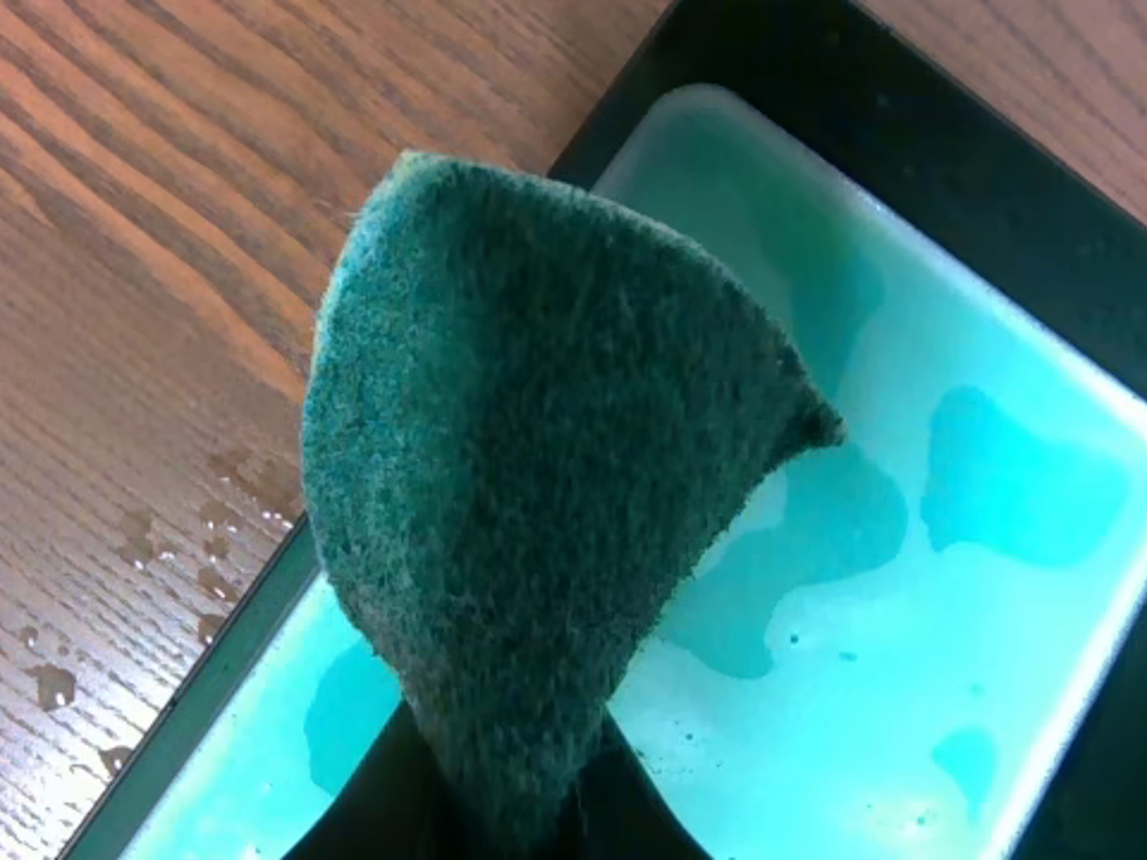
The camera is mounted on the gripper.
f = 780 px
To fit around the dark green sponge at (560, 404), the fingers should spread 1.7 inches.
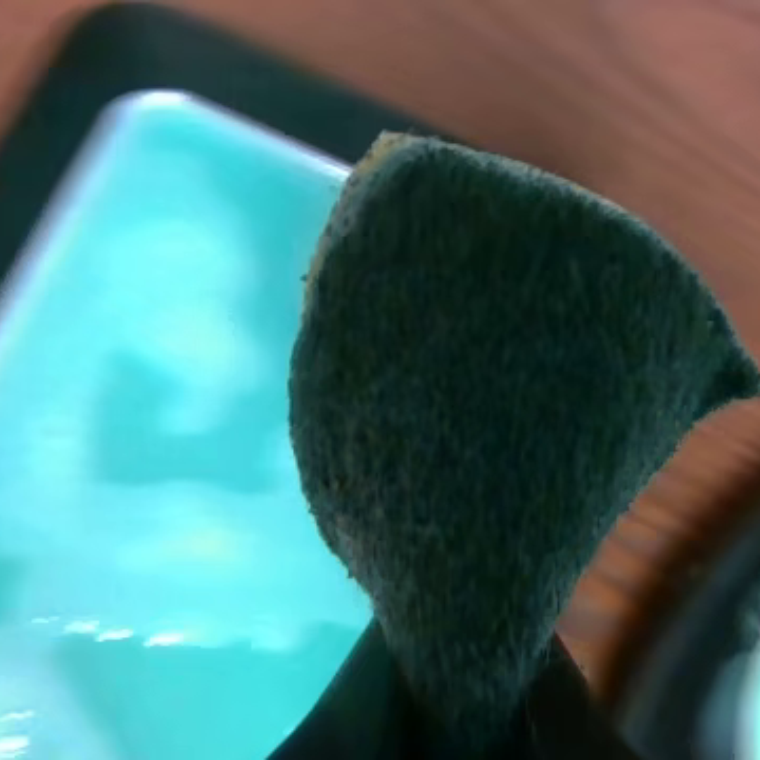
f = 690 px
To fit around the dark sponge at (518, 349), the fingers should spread 1.6 inches.
